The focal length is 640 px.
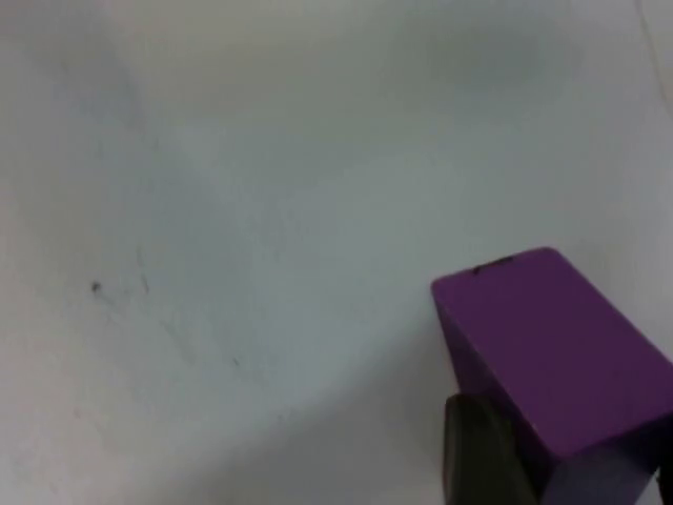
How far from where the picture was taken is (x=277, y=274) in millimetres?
118

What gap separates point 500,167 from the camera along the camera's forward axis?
0.137 m

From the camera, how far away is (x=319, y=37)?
0.128 meters

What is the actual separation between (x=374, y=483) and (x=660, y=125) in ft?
0.354

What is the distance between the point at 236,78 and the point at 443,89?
4.4 centimetres

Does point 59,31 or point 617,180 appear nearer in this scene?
point 59,31

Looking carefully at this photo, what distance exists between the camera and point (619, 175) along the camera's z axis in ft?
0.486

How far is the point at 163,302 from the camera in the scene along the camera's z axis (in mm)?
112

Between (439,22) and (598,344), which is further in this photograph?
(439,22)

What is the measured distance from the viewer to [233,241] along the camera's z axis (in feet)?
0.383

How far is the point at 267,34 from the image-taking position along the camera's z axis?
0.406 ft

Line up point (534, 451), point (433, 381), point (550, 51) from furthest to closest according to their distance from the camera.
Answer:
point (550, 51)
point (433, 381)
point (534, 451)

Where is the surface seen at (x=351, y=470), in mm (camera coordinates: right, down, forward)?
(3, 37, 119)

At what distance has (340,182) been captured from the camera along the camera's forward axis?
124mm

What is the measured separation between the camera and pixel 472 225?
13.2cm

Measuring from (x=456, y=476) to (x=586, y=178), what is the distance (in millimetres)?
84

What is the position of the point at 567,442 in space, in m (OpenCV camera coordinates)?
(0.035, 0.026, 0.098)

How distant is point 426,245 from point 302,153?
31 mm

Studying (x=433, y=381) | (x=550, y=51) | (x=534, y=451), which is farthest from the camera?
(x=550, y=51)

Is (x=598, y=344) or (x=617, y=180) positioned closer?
(x=598, y=344)

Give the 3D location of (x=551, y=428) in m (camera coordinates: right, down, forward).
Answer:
(0.034, 0.025, 0.100)

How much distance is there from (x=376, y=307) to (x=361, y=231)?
1.5cm

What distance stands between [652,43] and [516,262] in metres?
0.072
